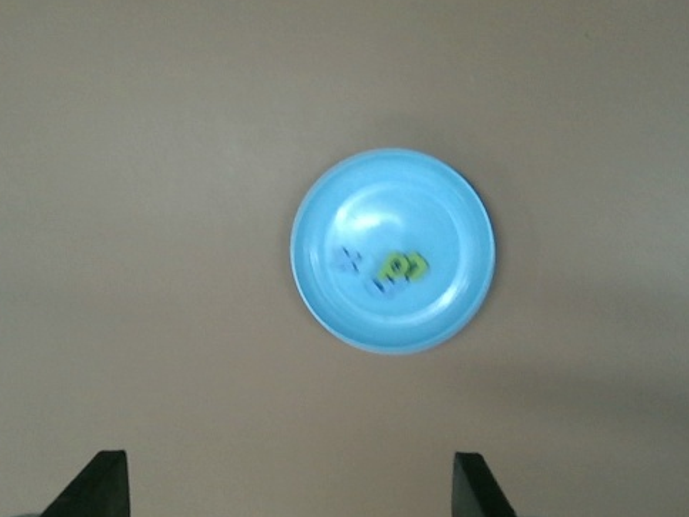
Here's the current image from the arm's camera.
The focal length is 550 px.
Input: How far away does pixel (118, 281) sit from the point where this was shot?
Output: 61.7 centimetres
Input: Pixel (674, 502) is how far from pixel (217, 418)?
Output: 47.5 centimetres
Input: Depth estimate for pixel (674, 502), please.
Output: 54.2 centimetres
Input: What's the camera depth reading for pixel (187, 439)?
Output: 61.6 centimetres
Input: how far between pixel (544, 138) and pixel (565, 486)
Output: 34.8 centimetres
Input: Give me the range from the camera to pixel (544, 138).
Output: 54.2 centimetres
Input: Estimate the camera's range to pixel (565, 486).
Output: 55.7 centimetres
